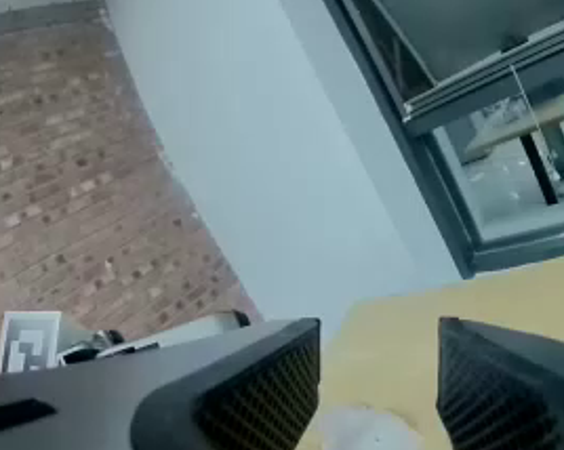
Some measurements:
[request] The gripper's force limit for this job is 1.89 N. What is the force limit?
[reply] 1.89 N
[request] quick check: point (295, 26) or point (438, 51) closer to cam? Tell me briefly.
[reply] The closer one is point (295, 26).
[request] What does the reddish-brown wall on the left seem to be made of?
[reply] Brick
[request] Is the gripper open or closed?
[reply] Open
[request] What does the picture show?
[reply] A tilted view past two dark textured gripper fingers shows a yellowish surface with a blurry white object on it, a pale wall, a brick wall and a dark-framed window.
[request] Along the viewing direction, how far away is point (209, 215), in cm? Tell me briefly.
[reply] 174 cm from the camera.
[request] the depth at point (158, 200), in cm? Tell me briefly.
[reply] Looks like 171 cm.
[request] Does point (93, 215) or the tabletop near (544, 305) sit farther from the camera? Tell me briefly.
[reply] Looks like point (93, 215).
